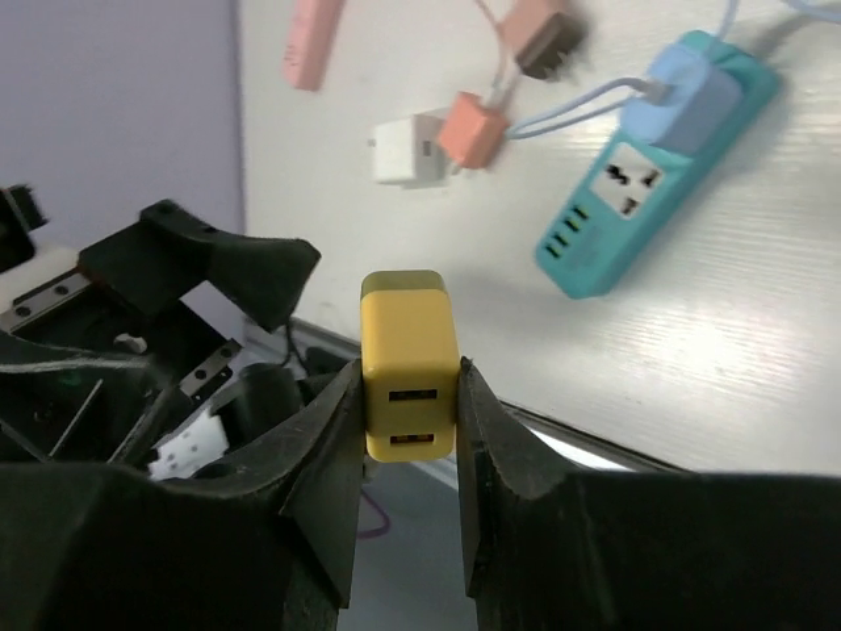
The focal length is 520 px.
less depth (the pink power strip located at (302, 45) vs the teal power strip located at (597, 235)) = teal power strip
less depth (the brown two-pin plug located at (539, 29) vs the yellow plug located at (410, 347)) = yellow plug
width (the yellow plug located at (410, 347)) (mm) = 25
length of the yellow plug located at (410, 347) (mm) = 56
